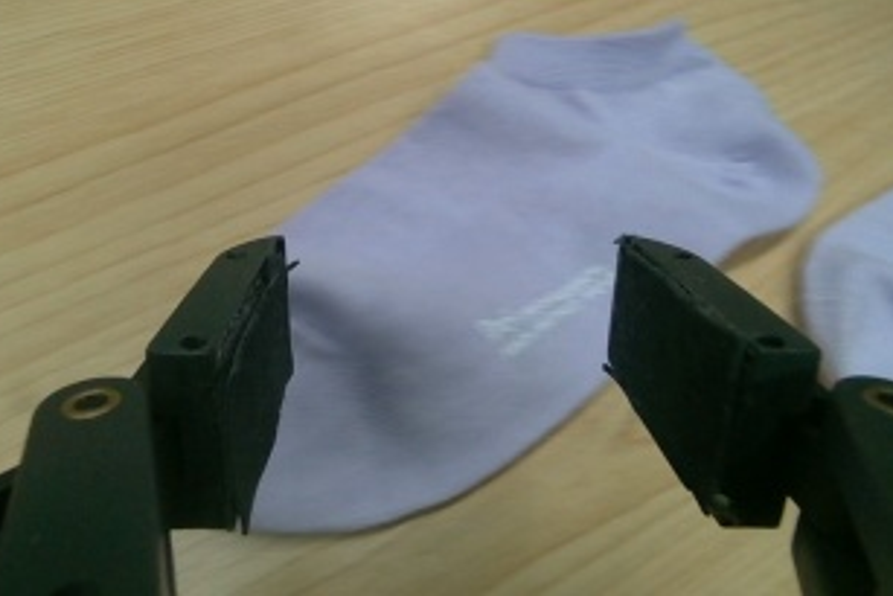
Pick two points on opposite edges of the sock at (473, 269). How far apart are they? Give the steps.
Actual size ≈ 7.9 cm
Edges: (378, 157), (583, 399)
Apparent size = √((583 - 378)² + (399 - 157)²) = 317 px
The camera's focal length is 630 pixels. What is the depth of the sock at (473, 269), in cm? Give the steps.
Distance = focal length · actual size / apparent size = 630 · 7.9 / 317 = 15.7 cm
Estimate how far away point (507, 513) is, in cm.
13.4
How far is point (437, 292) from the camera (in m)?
0.15
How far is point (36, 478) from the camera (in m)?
0.06
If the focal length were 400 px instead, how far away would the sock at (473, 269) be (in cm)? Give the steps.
Distance = focal length · actual size / apparent size = 400 · 7.9 / 317 = 10.0 cm
